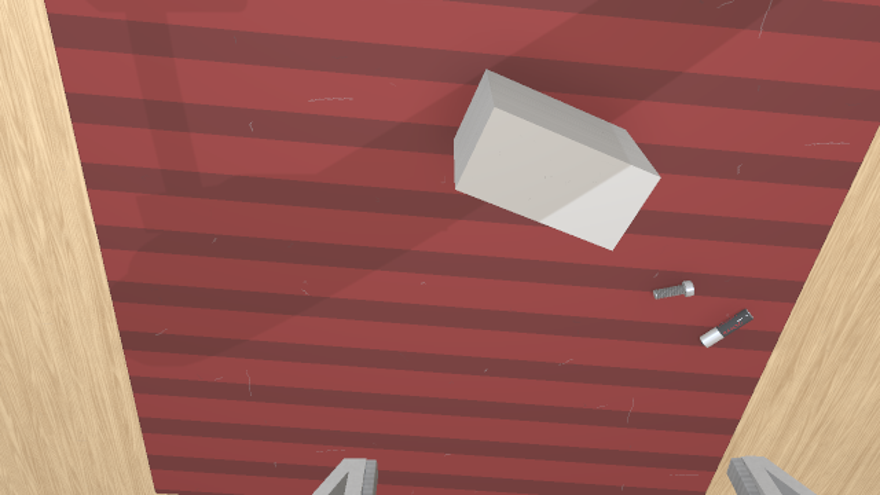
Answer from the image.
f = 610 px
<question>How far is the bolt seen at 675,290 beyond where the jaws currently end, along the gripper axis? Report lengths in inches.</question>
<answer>12.4</answer>
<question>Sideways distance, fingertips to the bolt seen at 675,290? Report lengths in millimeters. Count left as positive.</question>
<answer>-163</answer>
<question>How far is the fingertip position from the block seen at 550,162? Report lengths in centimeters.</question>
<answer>24.6</answer>
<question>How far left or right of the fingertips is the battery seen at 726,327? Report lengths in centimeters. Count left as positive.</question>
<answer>-21.2</answer>
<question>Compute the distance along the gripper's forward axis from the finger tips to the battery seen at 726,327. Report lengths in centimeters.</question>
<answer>31.4</answer>
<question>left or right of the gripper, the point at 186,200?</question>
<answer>left</answer>
